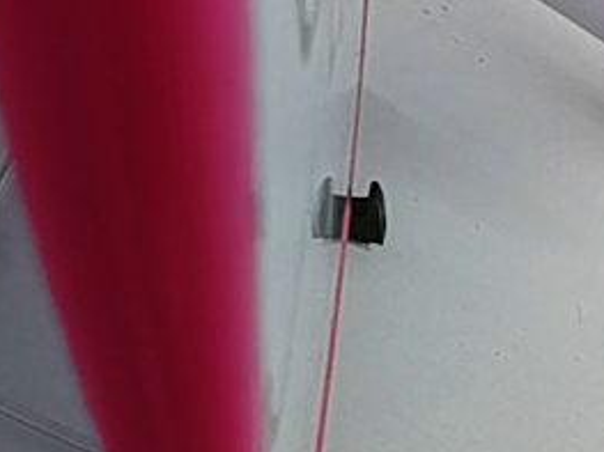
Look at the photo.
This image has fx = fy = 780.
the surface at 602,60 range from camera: 64 cm.
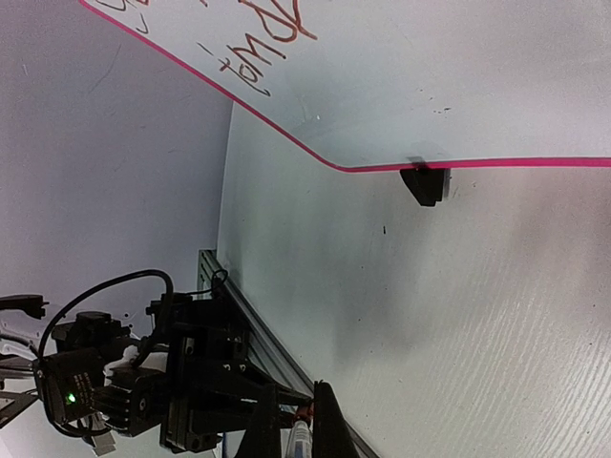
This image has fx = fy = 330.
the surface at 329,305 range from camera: 33 cm.
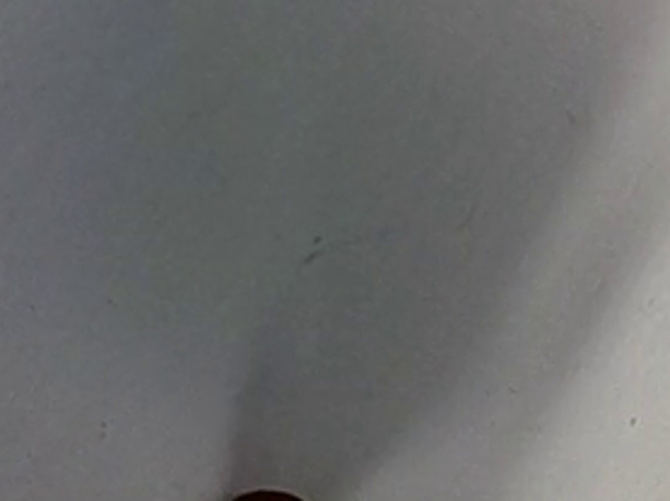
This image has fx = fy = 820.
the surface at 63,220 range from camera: 9 cm.
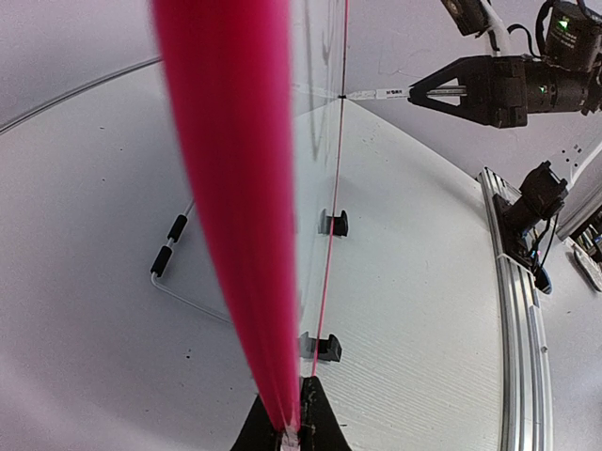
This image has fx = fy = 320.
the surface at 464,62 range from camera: 23 cm.
